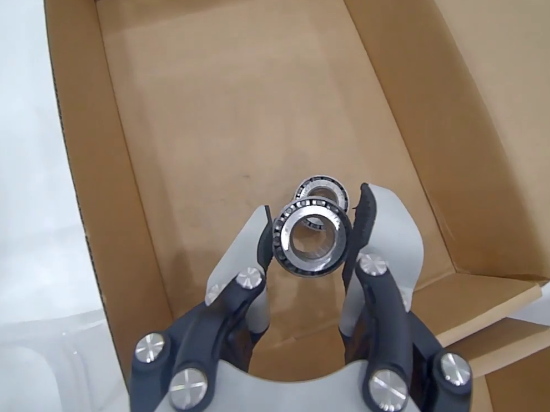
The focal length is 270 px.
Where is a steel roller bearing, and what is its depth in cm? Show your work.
Position in the image: (324, 259)
Endpoints: (311, 196), (311, 276)
Size in the image = 276 - 196 = 80 px
Physical size ~ 3.7 cm
Distance = focal length * physical size / size in the image = 270 * 3.7 / 80 = 12.5 cm
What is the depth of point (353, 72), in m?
0.207
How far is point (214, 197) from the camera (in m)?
0.185
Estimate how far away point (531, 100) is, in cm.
13.8
